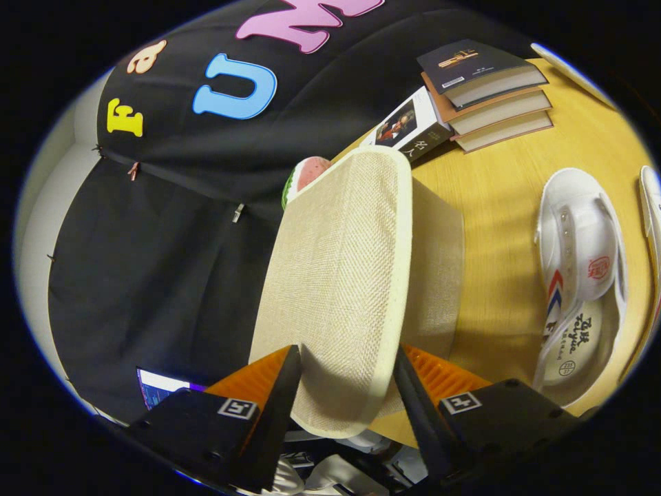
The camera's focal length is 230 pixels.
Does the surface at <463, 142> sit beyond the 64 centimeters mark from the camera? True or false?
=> False.
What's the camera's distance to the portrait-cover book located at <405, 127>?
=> 33.1 centimeters.
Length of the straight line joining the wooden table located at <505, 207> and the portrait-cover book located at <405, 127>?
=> 23.5 centimeters.
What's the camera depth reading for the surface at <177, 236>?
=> 95.1 centimeters.
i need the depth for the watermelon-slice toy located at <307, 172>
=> 60.6 centimeters.
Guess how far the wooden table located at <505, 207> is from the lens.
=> 21.5 centimeters.
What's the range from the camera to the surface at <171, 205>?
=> 95.8 centimeters.
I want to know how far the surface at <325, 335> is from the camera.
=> 13.5 centimeters.
